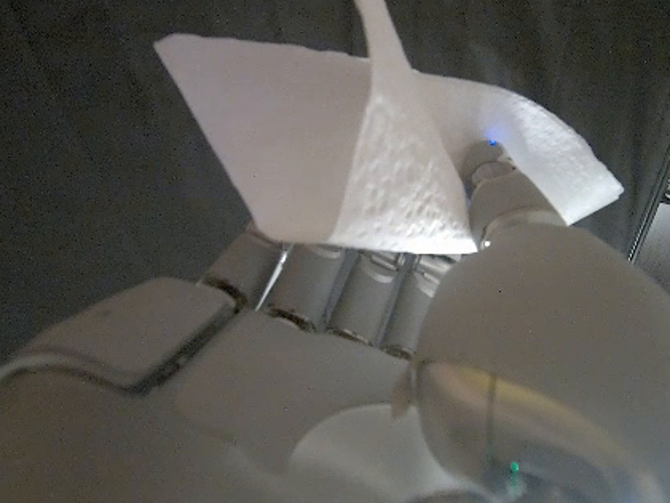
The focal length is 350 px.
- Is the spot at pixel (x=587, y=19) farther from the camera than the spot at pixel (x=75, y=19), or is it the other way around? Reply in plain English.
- Probably the spot at pixel (x=587, y=19).
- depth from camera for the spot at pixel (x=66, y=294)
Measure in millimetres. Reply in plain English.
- 623 mm from the camera.
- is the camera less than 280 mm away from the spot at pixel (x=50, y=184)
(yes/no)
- No.
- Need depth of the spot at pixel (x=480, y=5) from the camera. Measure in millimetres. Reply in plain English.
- Estimated at 528 mm.
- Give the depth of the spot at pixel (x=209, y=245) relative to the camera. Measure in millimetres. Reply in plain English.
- The depth is 629 mm.
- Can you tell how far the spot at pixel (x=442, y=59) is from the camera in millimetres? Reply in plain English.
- 554 mm or so.
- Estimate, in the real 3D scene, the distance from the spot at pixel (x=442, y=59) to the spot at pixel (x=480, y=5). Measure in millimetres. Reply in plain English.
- They're about 89 mm apart.
